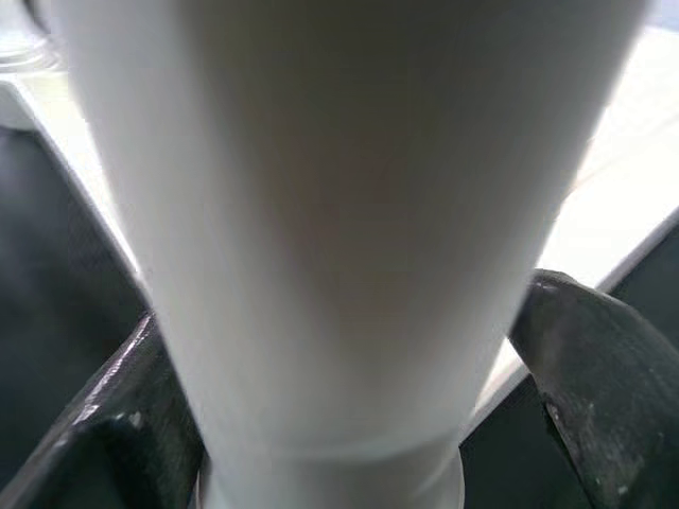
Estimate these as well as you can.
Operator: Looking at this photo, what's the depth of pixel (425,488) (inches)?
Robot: 2.8 inches
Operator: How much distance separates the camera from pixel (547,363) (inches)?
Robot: 3.1 inches
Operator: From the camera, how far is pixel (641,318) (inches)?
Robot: 2.4 inches
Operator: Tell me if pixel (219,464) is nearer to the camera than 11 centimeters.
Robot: yes
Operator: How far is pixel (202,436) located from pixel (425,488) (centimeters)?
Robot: 3.7 centimeters
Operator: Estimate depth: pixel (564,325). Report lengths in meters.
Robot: 0.072 meters
